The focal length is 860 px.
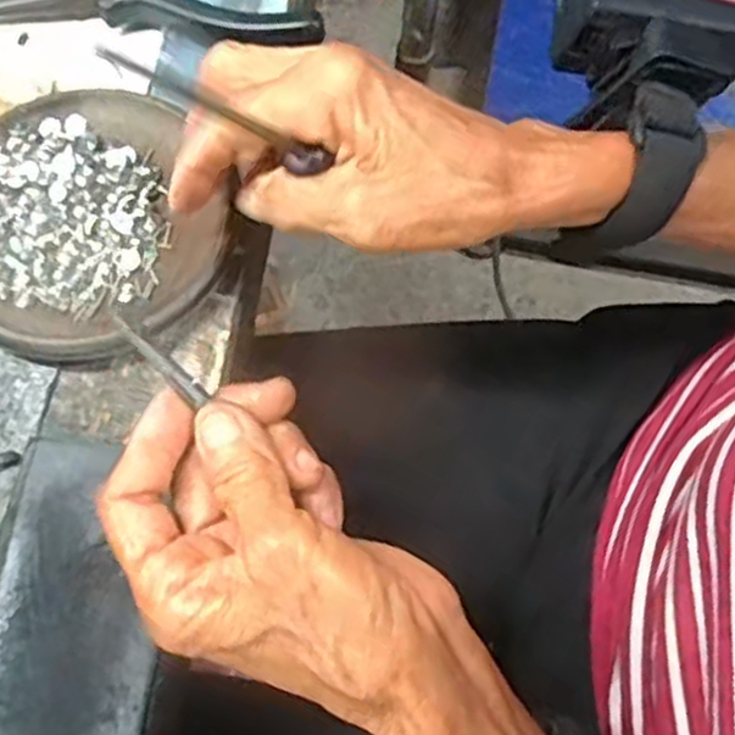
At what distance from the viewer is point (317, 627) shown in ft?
0.720

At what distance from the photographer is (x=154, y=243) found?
0.330 meters

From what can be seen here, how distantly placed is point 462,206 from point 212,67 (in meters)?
0.099

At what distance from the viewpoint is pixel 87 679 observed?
0.263m

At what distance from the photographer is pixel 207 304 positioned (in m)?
0.328

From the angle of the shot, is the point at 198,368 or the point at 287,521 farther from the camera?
the point at 198,368

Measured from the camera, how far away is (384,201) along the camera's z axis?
269 mm

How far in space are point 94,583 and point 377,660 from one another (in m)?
0.109

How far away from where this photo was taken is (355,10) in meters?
1.218

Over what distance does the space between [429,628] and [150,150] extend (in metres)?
0.221

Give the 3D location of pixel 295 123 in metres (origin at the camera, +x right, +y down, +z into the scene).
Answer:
(-0.022, -0.074, 0.269)

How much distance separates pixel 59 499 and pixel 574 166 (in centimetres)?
20.3

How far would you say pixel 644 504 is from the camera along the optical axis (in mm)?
354

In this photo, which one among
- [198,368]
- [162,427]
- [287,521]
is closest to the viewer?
[287,521]

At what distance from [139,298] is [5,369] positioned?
5.6 centimetres

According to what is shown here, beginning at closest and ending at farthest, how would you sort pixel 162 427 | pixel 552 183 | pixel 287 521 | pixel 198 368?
pixel 287 521 → pixel 162 427 → pixel 552 183 → pixel 198 368

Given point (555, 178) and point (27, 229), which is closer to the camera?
point (555, 178)

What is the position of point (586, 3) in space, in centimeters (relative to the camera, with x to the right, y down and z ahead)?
(7.3, -12.1, 29.7)

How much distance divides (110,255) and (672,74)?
20.8cm

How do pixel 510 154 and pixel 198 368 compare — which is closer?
pixel 510 154

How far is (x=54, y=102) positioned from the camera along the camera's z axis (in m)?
0.349

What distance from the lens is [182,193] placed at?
29.5cm

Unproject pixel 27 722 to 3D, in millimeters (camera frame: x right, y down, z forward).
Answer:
(-105, 109, 257)
